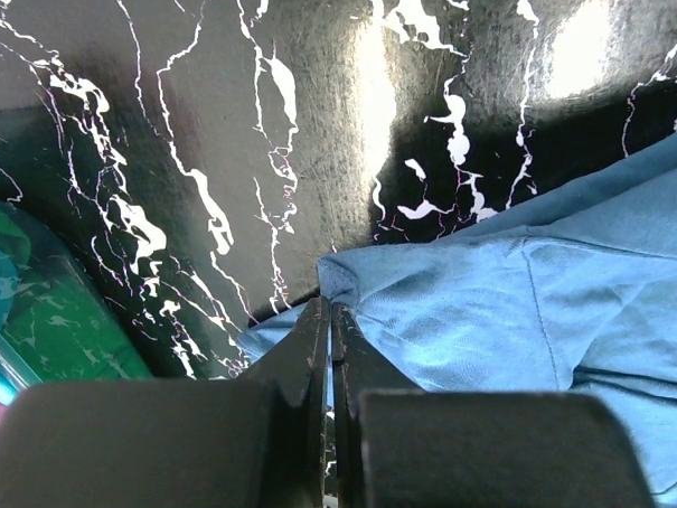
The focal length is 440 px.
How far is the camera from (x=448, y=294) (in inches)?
7.87

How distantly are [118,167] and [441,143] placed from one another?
0.554 feet

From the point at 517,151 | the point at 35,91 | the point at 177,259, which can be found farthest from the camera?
the point at 177,259

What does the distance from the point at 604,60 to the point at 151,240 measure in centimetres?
23.7

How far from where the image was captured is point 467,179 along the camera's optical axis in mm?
182

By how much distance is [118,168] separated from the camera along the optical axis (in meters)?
0.232

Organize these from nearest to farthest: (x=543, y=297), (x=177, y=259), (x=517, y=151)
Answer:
(x=517, y=151), (x=543, y=297), (x=177, y=259)

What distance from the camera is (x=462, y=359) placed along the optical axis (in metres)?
0.224

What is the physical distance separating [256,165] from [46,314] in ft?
0.695

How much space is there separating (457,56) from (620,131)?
2.55 inches

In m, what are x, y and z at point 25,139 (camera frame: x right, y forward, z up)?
(-0.173, 0.238, 0.063)

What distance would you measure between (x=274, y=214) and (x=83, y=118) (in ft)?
0.356

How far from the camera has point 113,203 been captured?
249mm

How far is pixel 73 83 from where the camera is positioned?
208 mm

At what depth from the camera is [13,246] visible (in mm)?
257

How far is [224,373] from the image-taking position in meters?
0.324

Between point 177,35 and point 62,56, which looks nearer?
point 177,35

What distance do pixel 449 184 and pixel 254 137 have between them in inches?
3.52

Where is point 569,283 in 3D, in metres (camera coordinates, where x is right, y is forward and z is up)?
(0.100, 0.189, -0.013)

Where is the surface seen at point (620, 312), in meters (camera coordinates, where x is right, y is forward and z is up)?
(0.133, 0.203, -0.028)

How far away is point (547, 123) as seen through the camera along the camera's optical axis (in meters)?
0.161

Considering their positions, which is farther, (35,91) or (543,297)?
(35,91)

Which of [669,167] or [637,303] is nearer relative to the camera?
[669,167]
